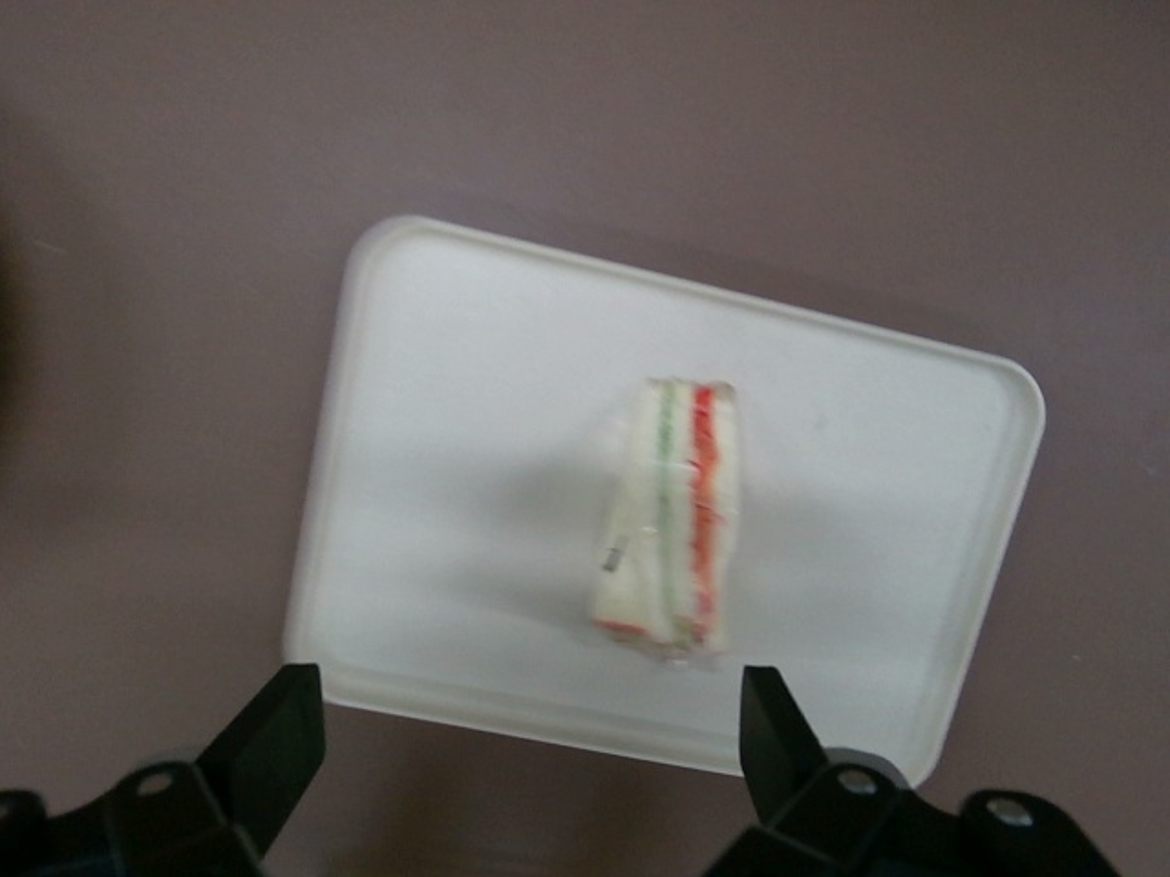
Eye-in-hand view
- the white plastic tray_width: 0.27 m
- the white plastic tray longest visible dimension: 0.39 m
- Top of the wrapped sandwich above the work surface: 0.10 m
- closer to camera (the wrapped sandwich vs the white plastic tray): The wrapped sandwich
